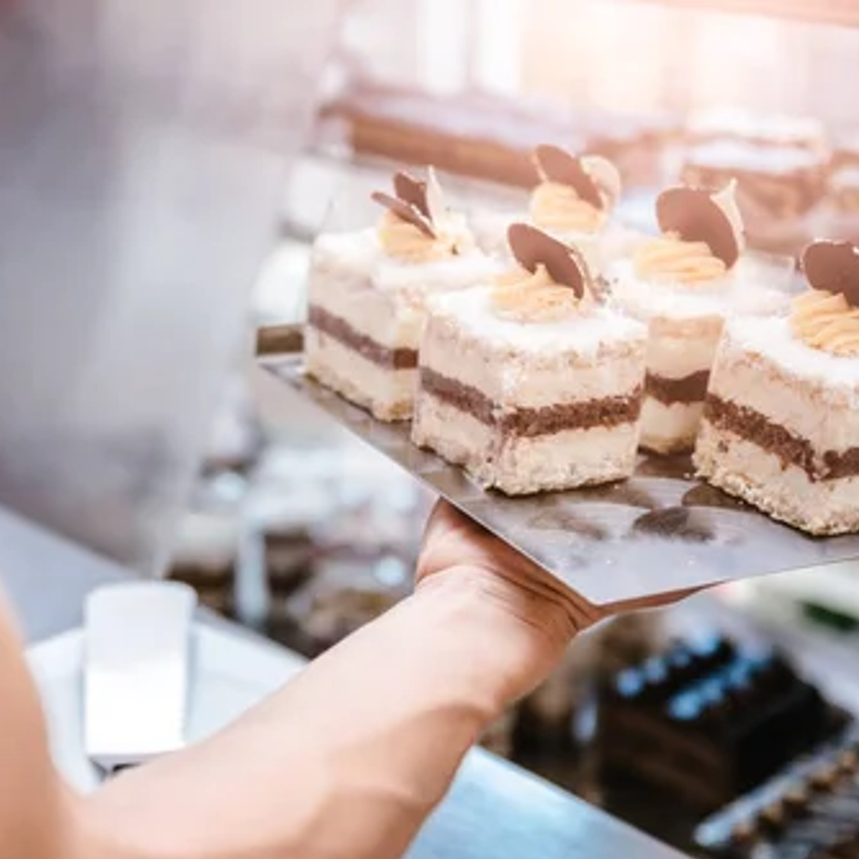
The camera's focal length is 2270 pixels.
Question: Verify: the layered cake slice at (837, 399) has smaller depth from the camera than the chocolate dessert in background at (708, 721). Write 1 for yes and 0 for no.
Answer: 1

Question: is point (304, 34) more distant from the lens than the chocolate decoration disc at (844, 276)
Write 1 for yes and 0 for no.
Answer: 1

Question: From where this photo was taken, how far away is the silver tray at (623, 520)? (in cm)
Answer: Around 69 centimeters

